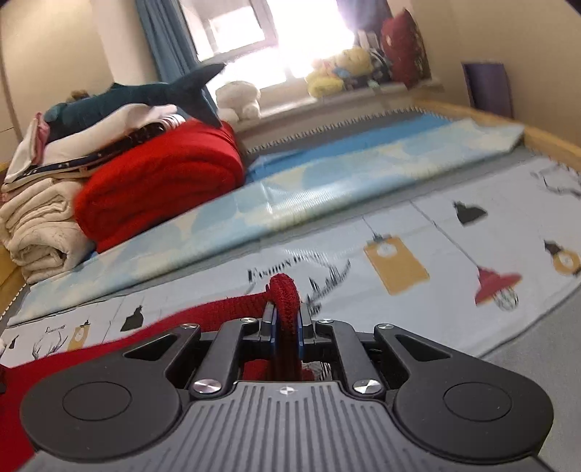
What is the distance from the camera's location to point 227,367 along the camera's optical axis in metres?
0.064

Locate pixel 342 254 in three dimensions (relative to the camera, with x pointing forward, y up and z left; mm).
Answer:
(395, -15, -80)

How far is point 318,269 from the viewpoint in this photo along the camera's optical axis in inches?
15.13

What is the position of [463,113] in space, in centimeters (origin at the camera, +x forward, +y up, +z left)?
(76.8, 48.5, -64.5)

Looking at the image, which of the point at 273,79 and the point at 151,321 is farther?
the point at 273,79

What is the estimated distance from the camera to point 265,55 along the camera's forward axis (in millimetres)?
1638

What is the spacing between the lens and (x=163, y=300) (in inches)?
17.50

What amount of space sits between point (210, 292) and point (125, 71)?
54.37 inches

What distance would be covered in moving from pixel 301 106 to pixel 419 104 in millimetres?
561

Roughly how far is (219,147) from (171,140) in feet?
0.487

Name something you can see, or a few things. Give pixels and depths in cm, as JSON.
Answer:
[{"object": "plush toys", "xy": [338, 73], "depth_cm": 107.9}]

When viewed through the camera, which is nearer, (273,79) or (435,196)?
(435,196)

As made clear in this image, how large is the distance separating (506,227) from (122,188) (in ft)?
2.929

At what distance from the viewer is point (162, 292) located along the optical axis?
47.0 cm

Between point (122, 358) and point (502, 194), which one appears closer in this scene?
point (122, 358)

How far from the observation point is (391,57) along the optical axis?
102.2 centimetres

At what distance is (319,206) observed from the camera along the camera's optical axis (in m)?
0.522

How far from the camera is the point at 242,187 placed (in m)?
0.785
